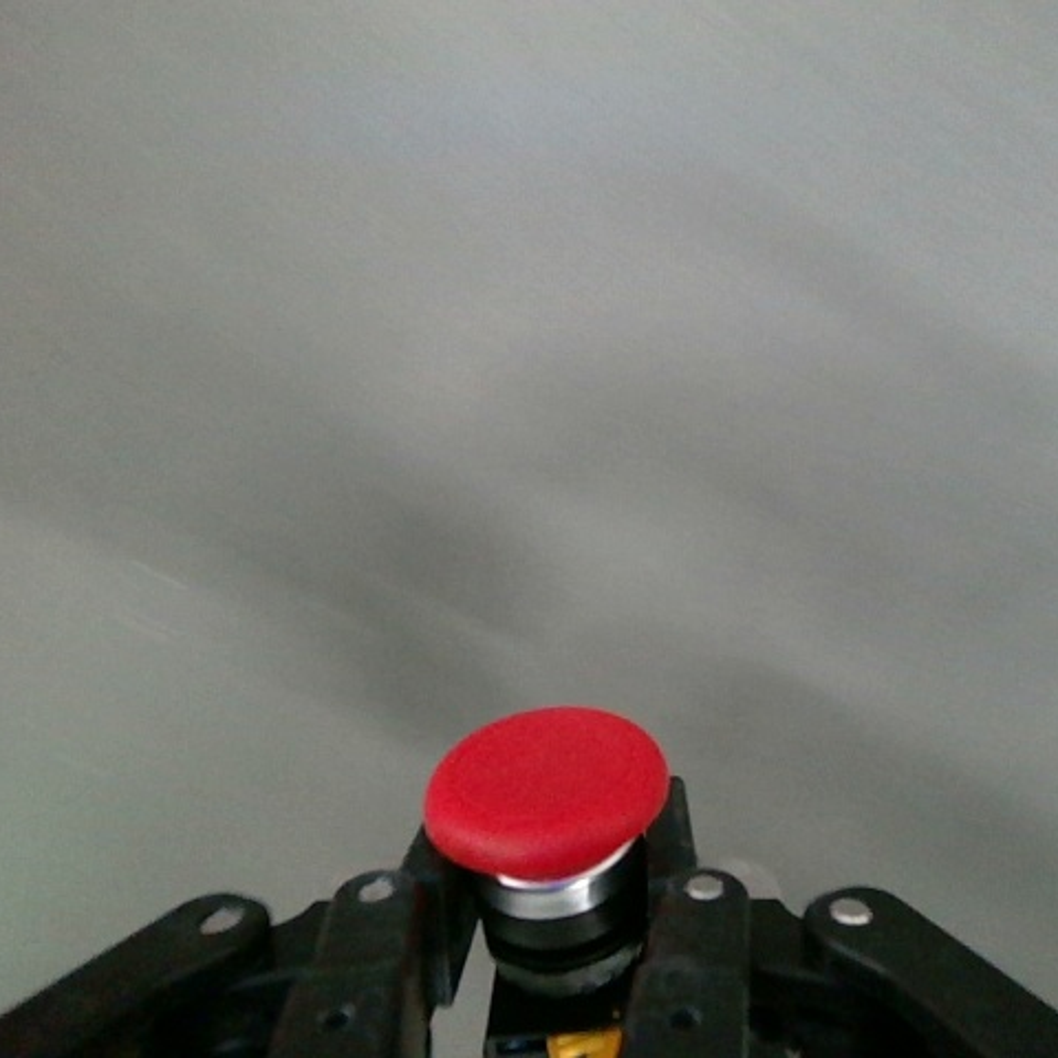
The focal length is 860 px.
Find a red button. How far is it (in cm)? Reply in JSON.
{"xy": [541, 792], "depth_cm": 13.0}
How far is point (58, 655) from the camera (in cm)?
26.5
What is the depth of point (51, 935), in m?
0.33
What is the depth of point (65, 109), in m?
0.20
